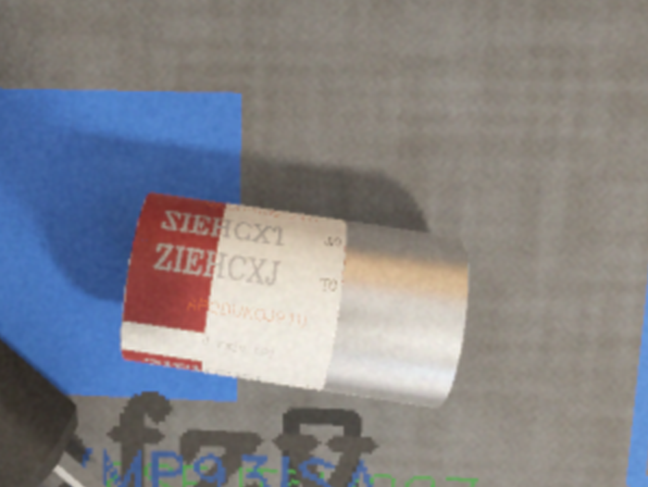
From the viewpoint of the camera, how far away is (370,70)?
0.201 meters

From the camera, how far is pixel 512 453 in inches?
8.74

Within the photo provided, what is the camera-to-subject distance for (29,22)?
197 mm

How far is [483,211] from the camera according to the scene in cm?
20.9
